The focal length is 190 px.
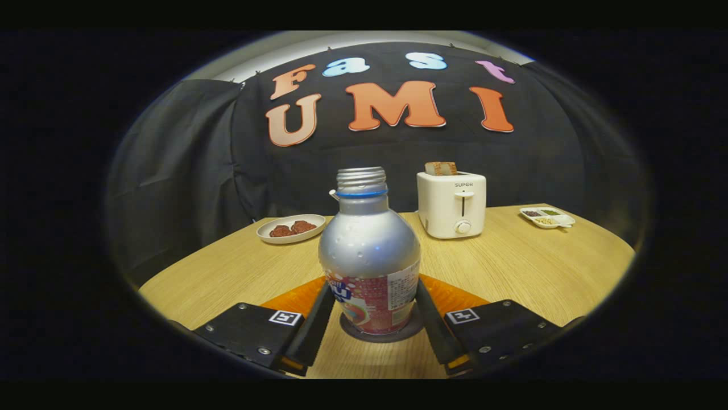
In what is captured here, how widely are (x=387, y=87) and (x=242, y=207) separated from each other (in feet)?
3.604

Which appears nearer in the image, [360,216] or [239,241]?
[360,216]

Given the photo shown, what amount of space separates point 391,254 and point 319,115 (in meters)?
0.918

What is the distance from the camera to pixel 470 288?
0.230 m

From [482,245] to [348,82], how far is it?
926mm

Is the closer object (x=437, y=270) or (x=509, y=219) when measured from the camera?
(x=437, y=270)

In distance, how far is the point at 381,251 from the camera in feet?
0.314

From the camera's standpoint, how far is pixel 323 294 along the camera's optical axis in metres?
0.111

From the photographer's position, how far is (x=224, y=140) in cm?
81.7

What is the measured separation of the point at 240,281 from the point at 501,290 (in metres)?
0.476

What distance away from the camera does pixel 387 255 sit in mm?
96

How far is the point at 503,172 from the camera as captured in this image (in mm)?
622

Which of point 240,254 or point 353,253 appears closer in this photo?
point 353,253

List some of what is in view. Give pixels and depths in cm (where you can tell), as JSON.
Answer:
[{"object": "round dark coaster", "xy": [348, 329]}, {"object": "white toaster", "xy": [452, 205], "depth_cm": 38.3}, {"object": "silver bottle", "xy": [368, 250], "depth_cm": 9.5}, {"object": "orange mat", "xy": [455, 297], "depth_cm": 9.9}, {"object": "small divided dish", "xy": [547, 217]}, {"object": "wooden table", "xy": [529, 267]}]

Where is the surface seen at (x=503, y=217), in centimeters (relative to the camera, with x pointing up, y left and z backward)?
(-1.6, -41.2, -46.3)

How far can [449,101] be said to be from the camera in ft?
1.970

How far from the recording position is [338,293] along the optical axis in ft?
0.367

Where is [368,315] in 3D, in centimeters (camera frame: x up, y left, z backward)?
(-8.5, 0.0, -11.5)
